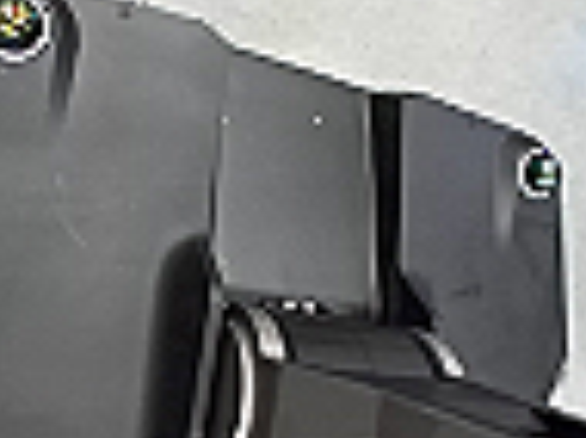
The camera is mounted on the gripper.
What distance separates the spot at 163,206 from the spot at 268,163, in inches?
Around 5.3 inches, point to point.

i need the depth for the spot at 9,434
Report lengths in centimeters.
The depth is 35.5 centimeters.

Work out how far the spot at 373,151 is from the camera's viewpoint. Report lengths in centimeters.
Close to 59.2 centimeters.

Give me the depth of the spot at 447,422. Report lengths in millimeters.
The camera is 241 millimeters from the spot at 447,422.

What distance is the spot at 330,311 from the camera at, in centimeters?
Maybe 52.3 centimeters.

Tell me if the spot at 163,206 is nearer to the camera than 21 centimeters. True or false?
false

